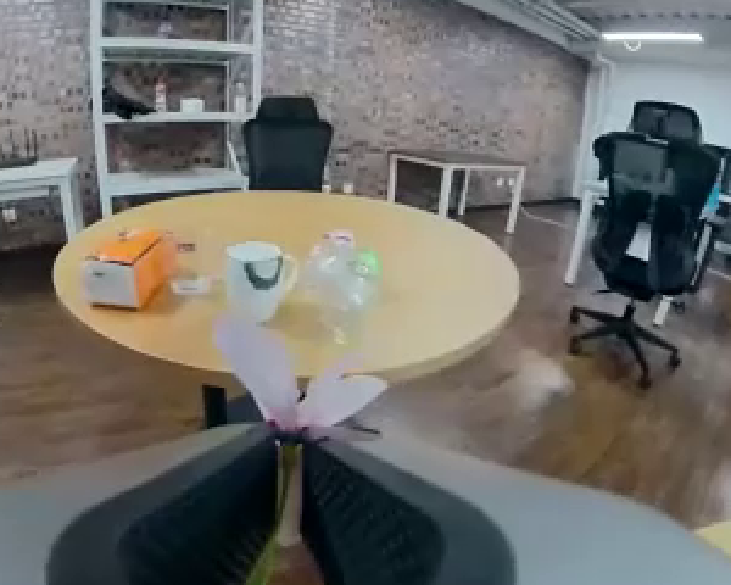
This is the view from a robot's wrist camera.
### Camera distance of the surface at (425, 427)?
It's 134.8 centimetres away.

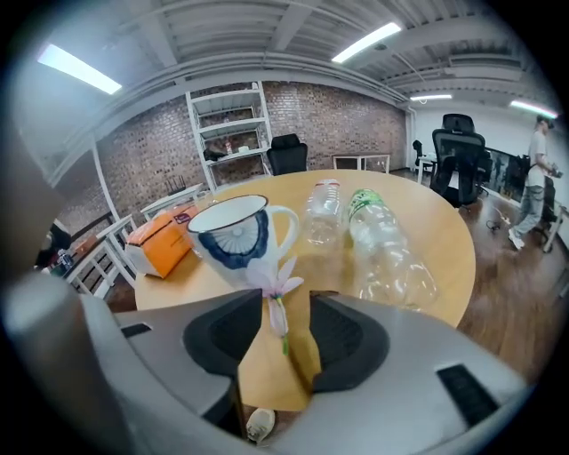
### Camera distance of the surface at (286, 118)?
It's 219.4 centimetres away.

